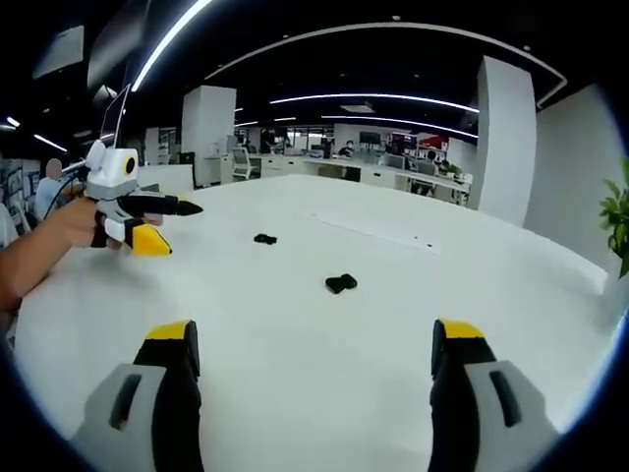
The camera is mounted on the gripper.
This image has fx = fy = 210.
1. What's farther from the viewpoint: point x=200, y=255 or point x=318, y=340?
Point x=200, y=255, I'd say.
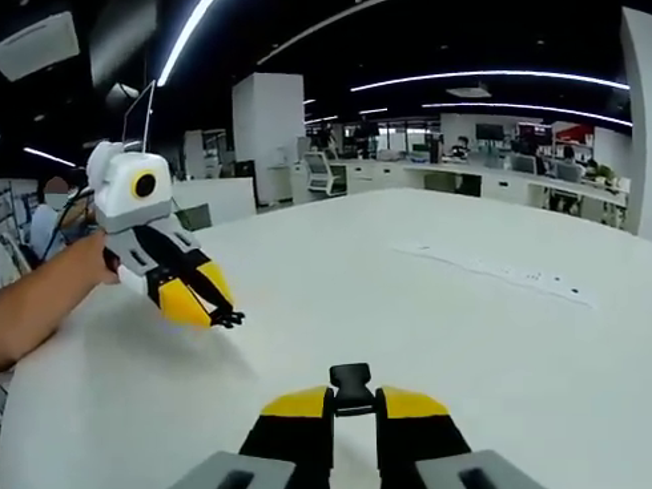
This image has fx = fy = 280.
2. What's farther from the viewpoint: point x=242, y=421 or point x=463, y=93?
Point x=463, y=93, I'd say.
